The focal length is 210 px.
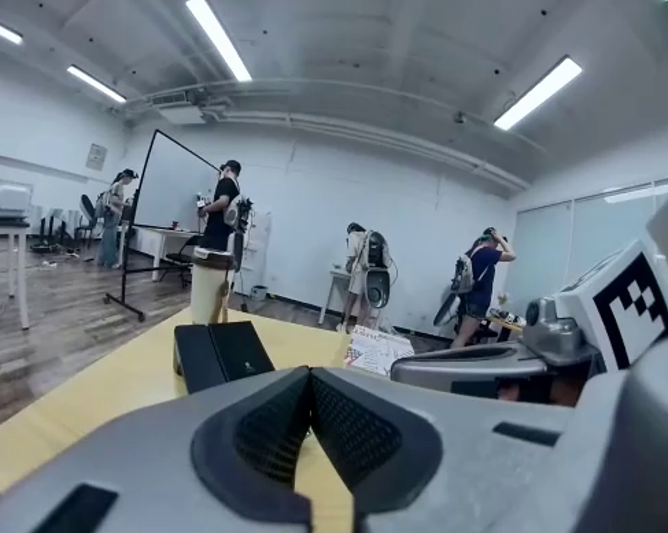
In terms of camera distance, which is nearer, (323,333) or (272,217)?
(323,333)

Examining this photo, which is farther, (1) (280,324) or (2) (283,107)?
(2) (283,107)

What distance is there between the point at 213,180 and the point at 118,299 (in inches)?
72.77

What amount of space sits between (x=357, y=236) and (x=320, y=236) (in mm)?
897

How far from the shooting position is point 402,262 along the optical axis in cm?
320.7

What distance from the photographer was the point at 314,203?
10.479ft

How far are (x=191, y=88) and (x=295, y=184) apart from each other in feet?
7.801

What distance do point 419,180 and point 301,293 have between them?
2.637 meters

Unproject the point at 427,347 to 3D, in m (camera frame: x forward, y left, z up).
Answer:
(2.922, -1.415, -1.197)

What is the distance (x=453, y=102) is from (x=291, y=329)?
12.657ft

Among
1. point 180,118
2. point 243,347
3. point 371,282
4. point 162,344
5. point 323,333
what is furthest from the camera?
point 180,118

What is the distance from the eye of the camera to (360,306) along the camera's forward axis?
261.6 cm

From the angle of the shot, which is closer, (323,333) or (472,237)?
(323,333)

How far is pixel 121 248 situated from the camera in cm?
217.5

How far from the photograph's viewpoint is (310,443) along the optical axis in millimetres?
223

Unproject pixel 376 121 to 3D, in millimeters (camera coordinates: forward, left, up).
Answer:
(2829, -707, 2223)

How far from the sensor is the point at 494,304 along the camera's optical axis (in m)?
2.837

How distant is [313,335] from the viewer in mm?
573

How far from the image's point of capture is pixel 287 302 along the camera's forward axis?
10.519 ft

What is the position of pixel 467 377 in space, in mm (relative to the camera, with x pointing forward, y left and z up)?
(103, -78, -63)

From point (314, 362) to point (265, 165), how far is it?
3538mm

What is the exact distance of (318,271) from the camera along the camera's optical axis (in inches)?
126.45

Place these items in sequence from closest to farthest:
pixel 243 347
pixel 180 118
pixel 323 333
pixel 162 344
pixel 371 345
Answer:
1. pixel 243 347
2. pixel 162 344
3. pixel 371 345
4. pixel 323 333
5. pixel 180 118
